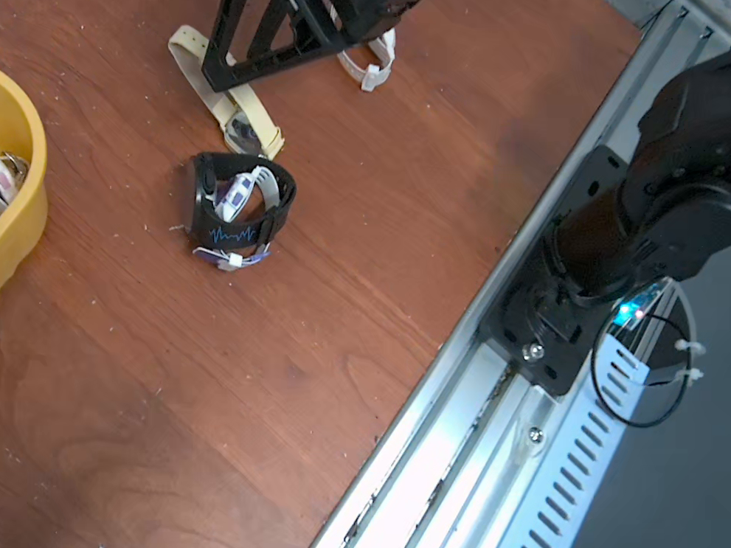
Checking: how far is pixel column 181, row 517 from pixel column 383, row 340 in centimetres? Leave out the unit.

15.7

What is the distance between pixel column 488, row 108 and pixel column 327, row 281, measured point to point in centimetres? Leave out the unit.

20.2

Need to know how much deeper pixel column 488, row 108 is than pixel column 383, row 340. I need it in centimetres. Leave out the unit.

10.0

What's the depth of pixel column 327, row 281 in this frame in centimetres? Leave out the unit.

32.4

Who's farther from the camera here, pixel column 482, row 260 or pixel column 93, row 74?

pixel column 482, row 260

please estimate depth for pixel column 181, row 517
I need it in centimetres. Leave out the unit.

24.7

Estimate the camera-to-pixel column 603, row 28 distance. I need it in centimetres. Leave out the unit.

51.2

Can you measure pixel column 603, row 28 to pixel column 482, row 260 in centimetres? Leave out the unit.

27.6

